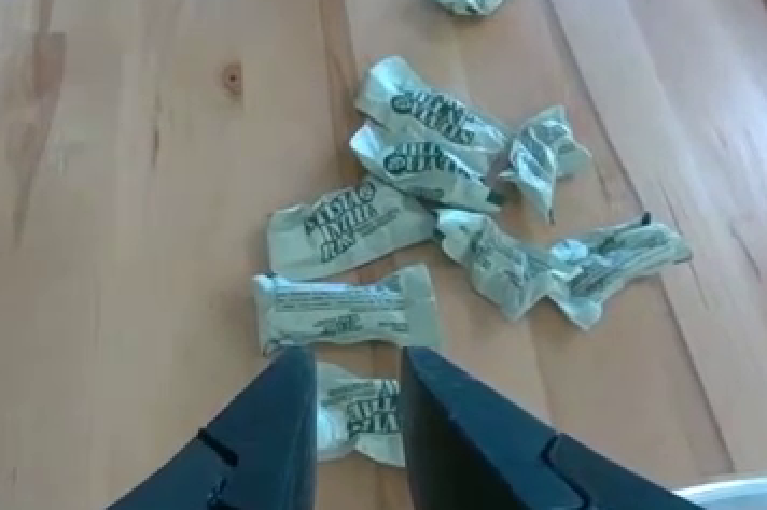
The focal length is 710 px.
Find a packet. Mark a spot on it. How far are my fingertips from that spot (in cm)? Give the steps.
Where the fingertips would meet: at (373, 385), depth ≈ 10.9 cm
Packet: at (337, 313), depth ≈ 20.8 cm
Forward = object depth - fingertip depth = 20.8 - 10.9 = 9.9 cm
Right of the fingertips ≈ -0.1 cm
Down from the fingertips ≈ -0.4 cm
Straight-line distance = sqrt(forward^2 + right^2 + down^2) = sqrt(9.9^2 + (-0.1)^2 + (-0.4)^2) = 9.9 cm
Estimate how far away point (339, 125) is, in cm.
25.5
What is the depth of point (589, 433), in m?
0.212
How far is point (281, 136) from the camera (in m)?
0.250
